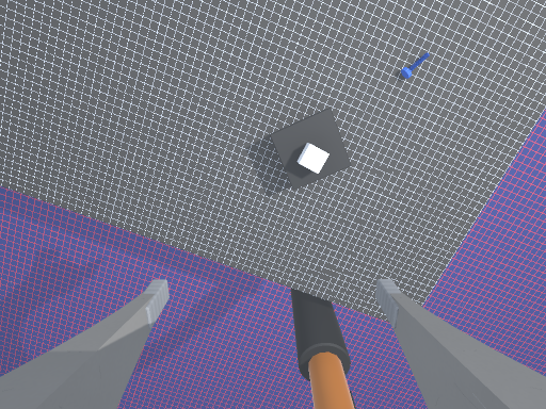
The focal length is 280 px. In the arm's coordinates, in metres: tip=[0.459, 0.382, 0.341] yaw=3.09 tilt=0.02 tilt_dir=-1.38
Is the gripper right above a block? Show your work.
Block: pixel (312, 158)
Where the gripper would land: (273, 167)
Gap right in the image: about 0.046 m
Gap up in the image: about 0.021 m
Image right, in the arm's axes = (cos(yaw), sin(yaw)) = (cos(3.09), sin(3.09)) = (-0.999, 0.052)
Image up, in the arm's axes = (-sin(yaw), cos(yaw)) = (-0.052, -0.999)
Move = gap right * image right + gap up * image up = 0.046 * (-0.999, 0.052) + 0.021 * (-0.052, -0.999) = (-0.047, -0.019) m
Goal = tip + move = (0.459, 0.382) + (-0.047, -0.019) = (0.412, 0.363) m
Length of the move = sqrt((-0.047)^2 + (-0.019)^2) = 0.051 m
Lined up (within 0.02 m)? 0.051 >= 0.02, so no
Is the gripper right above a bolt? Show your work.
Bolt: pixel (407, 71)
Where the gripper would land: (273, 167)
Gap right in the image: about 0.173 m
Gap up in the image: about 0.125 m
Image right, in the arm's axes = (cos(yaw), sin(yaw)) = (cos(3.09), sin(3.09)) = (-0.999, 0.052)
Image up, in the arm's axes = (-sin(yaw), cos(yaw)) = (-0.052, -0.999)
Move = gap right * image right + gap up * image up = 0.173 * (-0.999, 0.052) + 0.125 * (-0.052, -0.999) = (-0.179, -0.116) m
Goal = tip + move = (0.459, 0.382) + (-0.179, -0.116) = (0.280, 0.266) m
Length of the move = sqrt((-0.179)^2 + (-0.116)^2) = 0.213 m
Lined up (within 0.02 m)? 0.213 >= 0.02, so no
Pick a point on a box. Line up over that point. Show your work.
Box: pixel (315, 134)
Where the gripper would land: (273, 167)
Gap right in the image: about 0.051 m
Gap up in the image: about 0.047 m
Image right, in the arm's axes = (cos(yaw), sin(yaw)) = (cos(3.09), sin(3.09)) = (-0.999, 0.052)
Image up, in the arm's axes = (-sin(yaw), cos(yaw)) = (-0.052, -0.999)
Move = gap right * image right + gap up * image up = 0.051 * (-0.999, 0.052) + 0.047 * (-0.052, -0.999) = (-0.053, -0.044) m
Goal = tip + move = (0.459, 0.382) + (-0.053, -0.044) = (0.406, 0.338) m
Length of the move = sqrt((-0.053)^2 + (-0.044)^2) = 0.069 m
Lined up before moving (within 0.02 m)? 0.069 >= 0.02, so no
